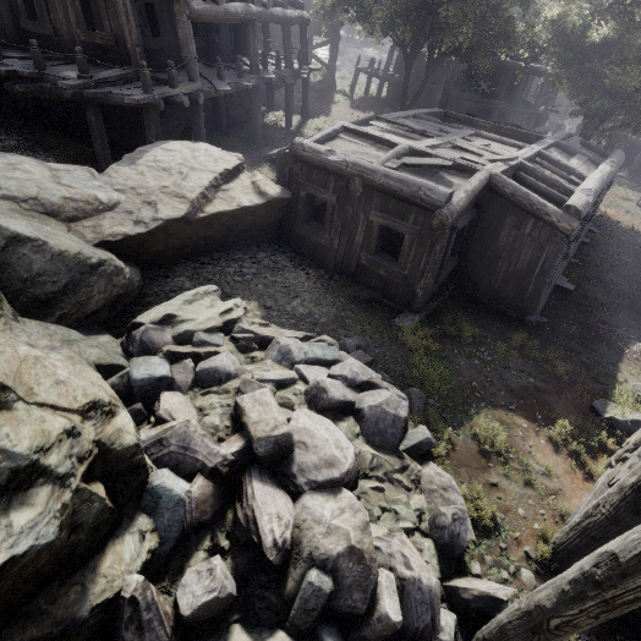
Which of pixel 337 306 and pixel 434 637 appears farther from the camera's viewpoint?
pixel 337 306

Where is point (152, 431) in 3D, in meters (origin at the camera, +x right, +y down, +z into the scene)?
(-2.16, 1.43, 5.13)

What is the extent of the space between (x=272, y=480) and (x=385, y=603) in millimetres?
1835

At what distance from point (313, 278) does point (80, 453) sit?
7.75 m

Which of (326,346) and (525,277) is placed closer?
(326,346)

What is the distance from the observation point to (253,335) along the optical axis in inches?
292

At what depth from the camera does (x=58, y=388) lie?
3.78 m

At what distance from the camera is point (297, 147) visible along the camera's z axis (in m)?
10.1

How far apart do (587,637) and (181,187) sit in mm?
10691

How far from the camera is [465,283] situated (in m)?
11.1

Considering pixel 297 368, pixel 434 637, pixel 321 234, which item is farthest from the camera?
pixel 321 234

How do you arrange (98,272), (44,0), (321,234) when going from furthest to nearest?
(44,0)
(321,234)
(98,272)

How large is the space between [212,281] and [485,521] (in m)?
7.59

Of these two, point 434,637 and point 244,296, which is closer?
point 434,637

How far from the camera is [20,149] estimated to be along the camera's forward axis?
1340 centimetres

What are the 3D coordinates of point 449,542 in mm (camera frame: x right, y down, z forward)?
(1718, 2947, 5091)

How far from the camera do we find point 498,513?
5873mm

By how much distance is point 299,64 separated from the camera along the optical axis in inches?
828

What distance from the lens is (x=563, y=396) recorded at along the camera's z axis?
28.2 feet

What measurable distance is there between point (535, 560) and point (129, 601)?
5.37m

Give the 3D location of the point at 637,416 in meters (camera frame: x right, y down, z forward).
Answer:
(6.54, 1.97, 7.76)

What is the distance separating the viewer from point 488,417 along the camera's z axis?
7.75 meters

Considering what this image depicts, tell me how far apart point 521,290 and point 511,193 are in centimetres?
253
